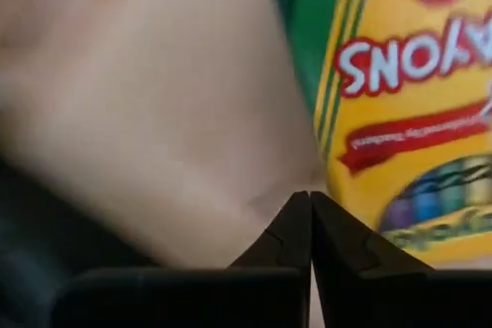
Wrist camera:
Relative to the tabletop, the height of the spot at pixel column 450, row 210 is 3 cm.
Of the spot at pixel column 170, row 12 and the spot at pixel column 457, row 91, the spot at pixel column 457, row 91 is higher.
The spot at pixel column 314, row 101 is 3 cm above the tabletop.
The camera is 11 cm above the tabletop.
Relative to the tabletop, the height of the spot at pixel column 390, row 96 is 3 cm.
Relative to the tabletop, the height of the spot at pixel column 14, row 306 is 2 cm.
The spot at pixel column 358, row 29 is 3 cm above the tabletop.
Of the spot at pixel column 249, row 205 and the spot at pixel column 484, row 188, the spot at pixel column 249, row 205 is lower.
